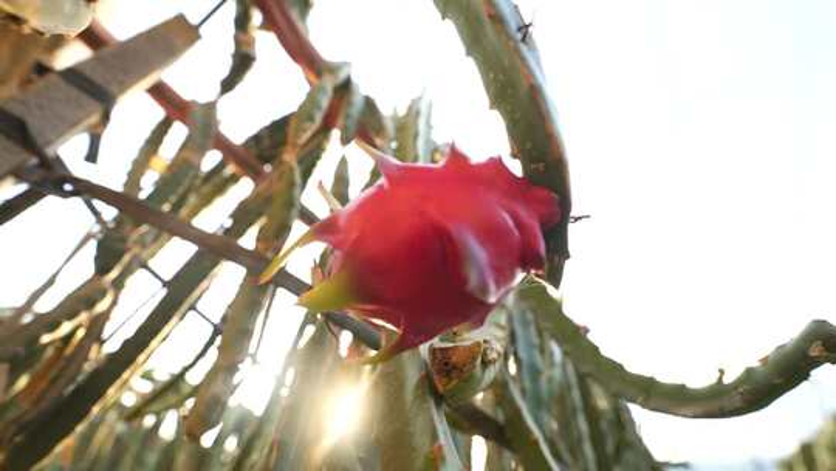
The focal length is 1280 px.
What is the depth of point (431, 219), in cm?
55.0
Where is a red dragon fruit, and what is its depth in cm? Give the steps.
Location: (429, 245)
Opposite edges: (265, 279), (556, 199)
Size in the image = √((556 − 265)² + (279 − 199)²) = 302 px
Physical size ≈ 13.0 cm
Distance = focal length × physical size / size in the image = 1280 × 13.0 / 302 = 55.1 cm
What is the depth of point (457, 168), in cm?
58.2
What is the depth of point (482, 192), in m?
0.575
